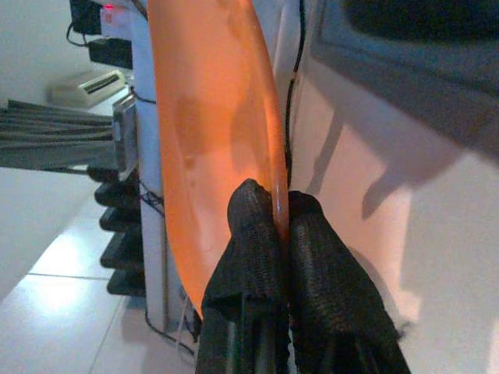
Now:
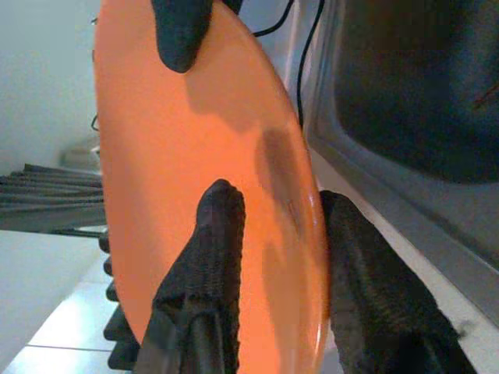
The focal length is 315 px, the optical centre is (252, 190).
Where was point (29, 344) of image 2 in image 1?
[29, 272]
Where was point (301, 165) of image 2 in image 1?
moved
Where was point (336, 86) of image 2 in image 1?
out of view
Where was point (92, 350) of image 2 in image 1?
[90, 278]
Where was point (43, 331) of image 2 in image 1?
[42, 261]
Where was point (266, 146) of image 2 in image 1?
moved
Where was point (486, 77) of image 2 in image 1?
out of view
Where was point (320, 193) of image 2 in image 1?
on the gripper
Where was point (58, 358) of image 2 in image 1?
[60, 284]
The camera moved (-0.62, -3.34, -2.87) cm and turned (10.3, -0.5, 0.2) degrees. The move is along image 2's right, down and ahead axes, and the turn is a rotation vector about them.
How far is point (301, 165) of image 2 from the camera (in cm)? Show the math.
Same point in image 1: it moved, so can't triangulate
Depth by eye ≈ 8.4 cm
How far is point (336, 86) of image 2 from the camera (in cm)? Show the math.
Same point in image 1: out of view, so can't triangulate
Depth by eye ≈ 35.9 cm
